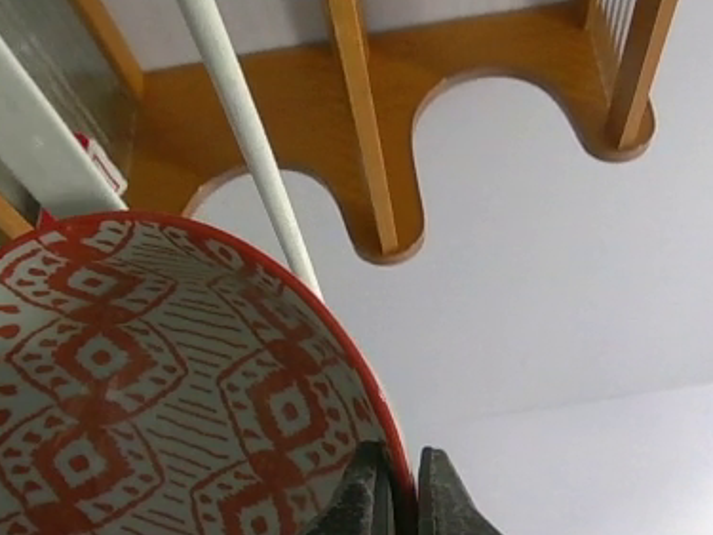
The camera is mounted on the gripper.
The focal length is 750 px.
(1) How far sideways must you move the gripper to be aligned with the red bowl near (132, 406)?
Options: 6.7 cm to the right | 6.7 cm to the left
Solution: 6.7 cm to the left
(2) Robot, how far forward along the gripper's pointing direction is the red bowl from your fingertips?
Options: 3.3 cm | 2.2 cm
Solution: 2.2 cm
